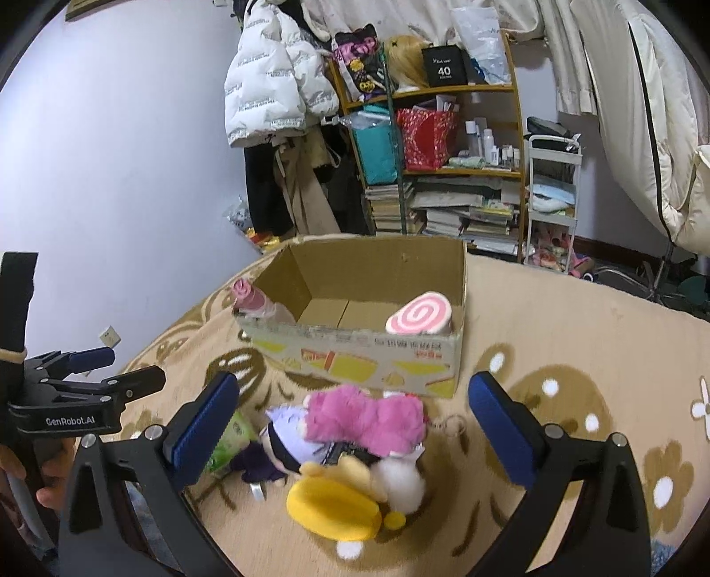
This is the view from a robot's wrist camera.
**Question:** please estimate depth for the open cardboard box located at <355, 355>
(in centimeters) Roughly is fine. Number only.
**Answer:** 26

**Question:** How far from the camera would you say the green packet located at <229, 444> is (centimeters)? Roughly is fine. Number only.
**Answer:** 23

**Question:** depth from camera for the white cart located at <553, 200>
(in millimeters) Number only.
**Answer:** 722

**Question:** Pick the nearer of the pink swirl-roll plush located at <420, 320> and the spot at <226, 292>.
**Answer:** pink swirl-roll plush located at <420, 320>

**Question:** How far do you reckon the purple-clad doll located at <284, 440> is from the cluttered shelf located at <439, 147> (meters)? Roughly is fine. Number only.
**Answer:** 1.03

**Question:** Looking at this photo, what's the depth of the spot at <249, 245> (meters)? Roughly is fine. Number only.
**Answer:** 1.37

